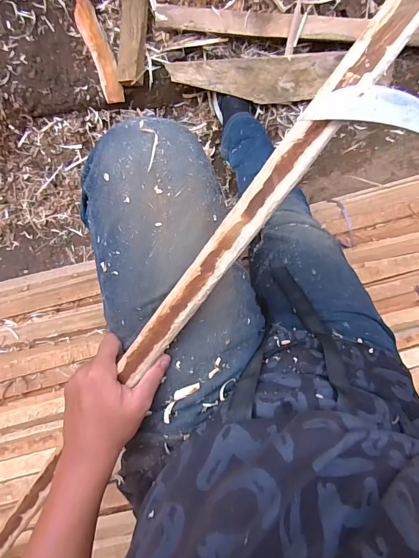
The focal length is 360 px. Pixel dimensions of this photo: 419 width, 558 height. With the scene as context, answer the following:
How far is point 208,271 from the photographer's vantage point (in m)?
0.311

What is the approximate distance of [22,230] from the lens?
0.998m

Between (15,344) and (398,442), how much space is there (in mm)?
700

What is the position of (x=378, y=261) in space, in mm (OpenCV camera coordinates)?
(367, -40, 779)

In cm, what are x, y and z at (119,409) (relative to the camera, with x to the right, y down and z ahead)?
(-8.8, 12.7, 36.4)

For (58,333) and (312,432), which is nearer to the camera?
(312,432)

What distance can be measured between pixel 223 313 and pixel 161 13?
0.827m

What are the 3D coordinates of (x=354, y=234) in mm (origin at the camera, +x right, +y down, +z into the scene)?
(337, -105, 825)

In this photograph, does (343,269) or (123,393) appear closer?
(123,393)

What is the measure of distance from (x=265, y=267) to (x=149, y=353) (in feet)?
0.979

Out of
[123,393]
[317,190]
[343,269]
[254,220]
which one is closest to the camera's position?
[254,220]

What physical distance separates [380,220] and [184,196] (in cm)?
65.1

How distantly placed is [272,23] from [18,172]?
80.0cm

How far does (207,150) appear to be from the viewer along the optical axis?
39.76 inches

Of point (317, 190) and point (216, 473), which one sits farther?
point (317, 190)

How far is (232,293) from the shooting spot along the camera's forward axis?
38.7cm

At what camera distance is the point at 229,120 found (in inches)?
35.81

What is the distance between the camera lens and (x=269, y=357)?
16.28 inches

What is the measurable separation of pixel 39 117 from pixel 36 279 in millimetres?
448

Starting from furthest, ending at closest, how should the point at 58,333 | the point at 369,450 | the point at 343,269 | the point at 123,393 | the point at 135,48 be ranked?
the point at 135,48
the point at 58,333
the point at 343,269
the point at 123,393
the point at 369,450

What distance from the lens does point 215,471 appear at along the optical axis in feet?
1.013

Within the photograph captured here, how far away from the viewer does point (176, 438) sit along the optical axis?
0.392 meters

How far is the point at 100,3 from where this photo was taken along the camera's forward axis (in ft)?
2.800
